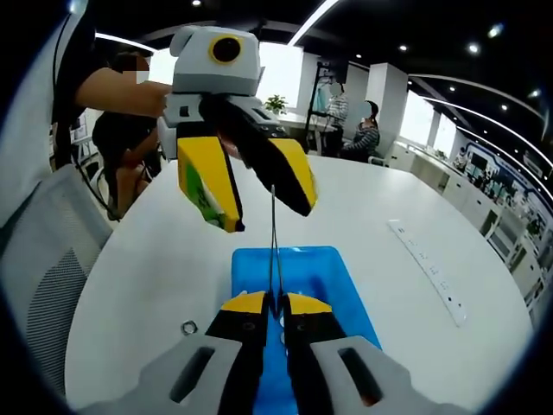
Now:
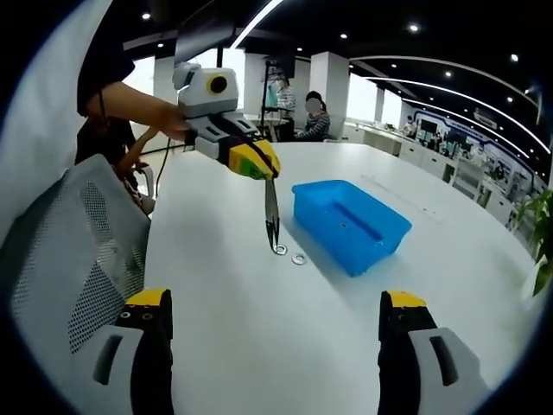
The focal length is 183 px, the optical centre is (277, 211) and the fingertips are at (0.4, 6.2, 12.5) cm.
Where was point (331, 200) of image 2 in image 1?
[309, 274]
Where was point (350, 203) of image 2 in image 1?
[333, 286]
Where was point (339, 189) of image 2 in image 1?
[325, 261]
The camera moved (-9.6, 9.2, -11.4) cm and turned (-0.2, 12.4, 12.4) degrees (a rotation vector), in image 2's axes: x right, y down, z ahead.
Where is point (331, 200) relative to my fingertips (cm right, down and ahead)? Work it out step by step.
Same point in image 1: (309, 274)
Lens distortion: small
With the camera's turn undone = (309, 274) rotated by (0.2, -12.4, -12.4) degrees = (282, 268)
Parallax in y = 268 - 200 = 68 px
Pixels from centre = 268 - 211 = 57 px
Depth = (focal length * move down - pixels from centre * move ahead) / parallax = (183 * 9.2 - 57 * (-11.4)) / 68 = (1683.6 - (-649.8)) / 68 = 2333.4 / 68 = 34.3 cm
Right of the camera ~ 10.4 cm
Down from the camera ~ -2.1 cm
Offset = (right, down, depth) - fingertips = (10.4, -2.1, 34.3) - (0.4, 6.2, 12.5) = (10.0, -8.3, 21.8) cm
Between the fingers? no
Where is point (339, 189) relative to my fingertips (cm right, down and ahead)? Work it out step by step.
Same point in image 1: (325, 261)
Lens distortion: small
With the camera's turn undone = (325, 261) rotated by (0.2, -12.4, -12.4) degrees = (294, 252)
Parallax in y = 252 - 189 = 63 px
Pixels from centre = 252 - 211 = 41 px
Depth = (focal length * move down - pixels from centre * move ahead) / parallax = (183 * 9.2 - 41 * (-11.4)) / 63 = (1683.6 - (-467.4)) / 63 = 2151 / 63 = 34.1 cm
Right of the camera ~ 12.0 cm
Down from the camera ~ -4.2 cm
Offset = (right, down, depth) - fingertips = (12.0, -4.2, 34.1) - (0.4, 6.2, 12.5) = (11.6, -10.4, 21.6) cm
Between the fingers? no
